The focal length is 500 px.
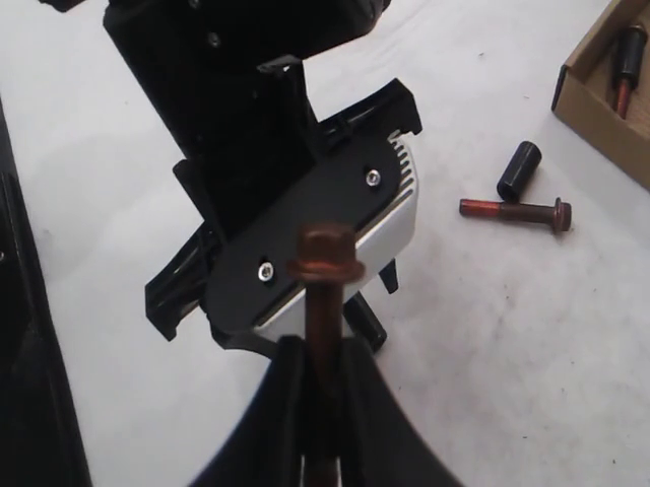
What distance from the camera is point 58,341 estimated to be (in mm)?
362

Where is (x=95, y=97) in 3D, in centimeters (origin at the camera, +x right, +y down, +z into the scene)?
(-20.4, -10.6, 43.6)

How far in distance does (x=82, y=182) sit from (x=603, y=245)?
1.239 ft

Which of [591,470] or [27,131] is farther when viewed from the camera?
[27,131]

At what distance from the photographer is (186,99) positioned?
0.499 ft

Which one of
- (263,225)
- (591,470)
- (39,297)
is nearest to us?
(263,225)

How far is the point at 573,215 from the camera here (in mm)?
310

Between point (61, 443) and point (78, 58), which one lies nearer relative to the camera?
point (61, 443)

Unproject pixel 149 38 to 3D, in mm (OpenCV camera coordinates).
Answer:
(-51, -51, 141)

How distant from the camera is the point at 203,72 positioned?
0.493 feet

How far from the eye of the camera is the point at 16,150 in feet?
1.421

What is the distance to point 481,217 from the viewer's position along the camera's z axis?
0.325 metres

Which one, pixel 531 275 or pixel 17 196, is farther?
pixel 17 196

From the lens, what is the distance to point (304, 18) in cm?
14.7

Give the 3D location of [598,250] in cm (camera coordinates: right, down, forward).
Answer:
(15.8, 1.7, 30.1)

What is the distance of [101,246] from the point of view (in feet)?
1.238

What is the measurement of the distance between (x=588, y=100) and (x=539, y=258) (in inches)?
4.02

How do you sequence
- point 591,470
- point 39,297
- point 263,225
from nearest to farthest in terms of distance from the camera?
1. point 263,225
2. point 591,470
3. point 39,297

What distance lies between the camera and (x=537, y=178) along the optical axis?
324 millimetres

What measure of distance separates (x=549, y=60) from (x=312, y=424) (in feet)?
1.102

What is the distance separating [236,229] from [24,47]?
43.4cm

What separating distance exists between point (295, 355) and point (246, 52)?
9.2cm

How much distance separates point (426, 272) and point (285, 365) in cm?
22.3
